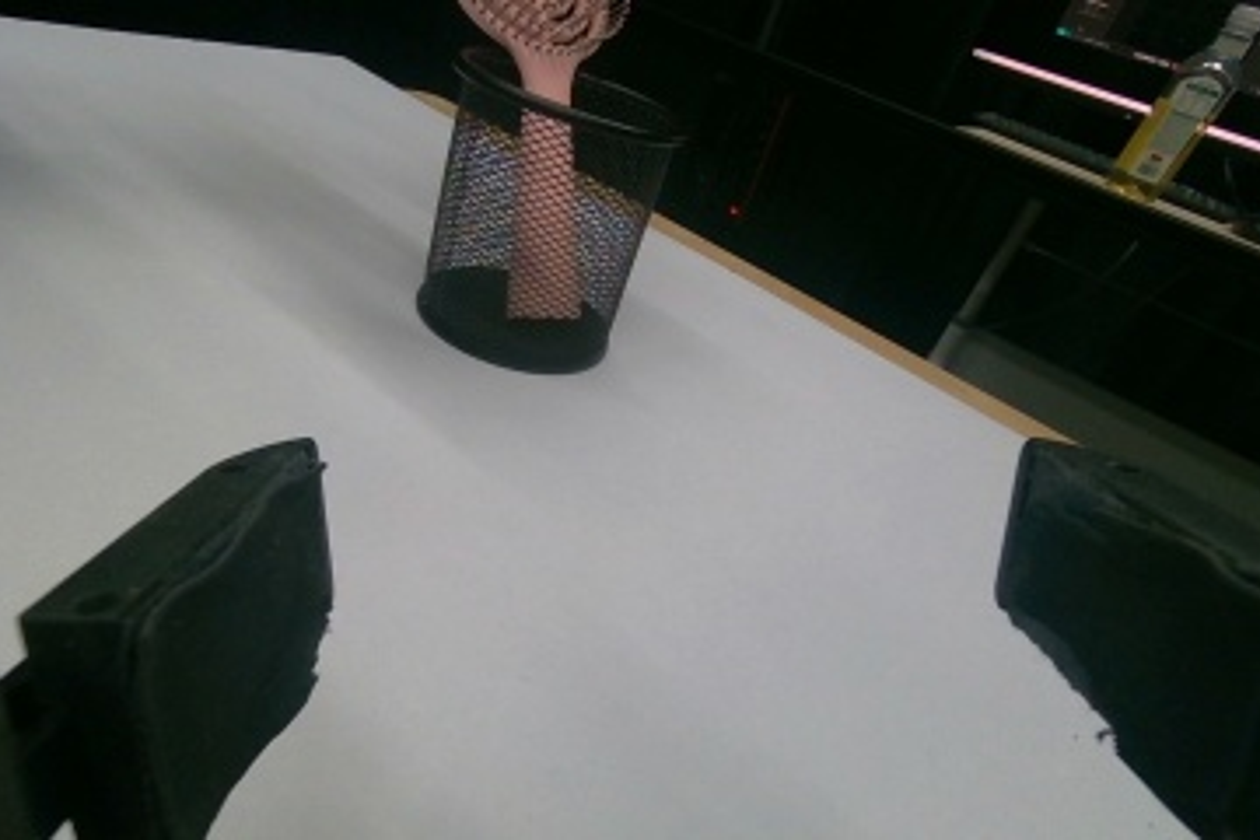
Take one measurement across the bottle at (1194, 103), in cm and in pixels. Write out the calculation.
Physical span ~ 7.4 cm
Opposite edges: (1166, 84), (1211, 116)
Span in pixels = sqrt((1211 - 1166)**2 + (116 - 84)**2) = 55 px
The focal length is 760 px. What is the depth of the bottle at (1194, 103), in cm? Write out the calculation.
Depth = focal length * physical span / span in pixels = 760 * 7.4 / 55 = 102.3 cm
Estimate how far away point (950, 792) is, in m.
0.190
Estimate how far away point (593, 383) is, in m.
0.309
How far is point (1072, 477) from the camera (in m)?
0.082
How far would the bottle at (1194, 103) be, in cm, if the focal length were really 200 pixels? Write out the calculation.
Depth = focal length * physical span / span in pixels = 200 * 7.4 / 55 = 26.9 cm
